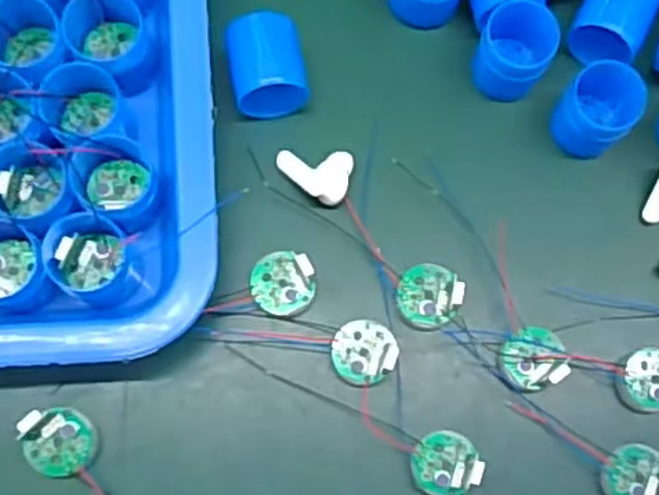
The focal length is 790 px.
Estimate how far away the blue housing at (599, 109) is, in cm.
32.6
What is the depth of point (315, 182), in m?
0.31
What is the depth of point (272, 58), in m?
0.30
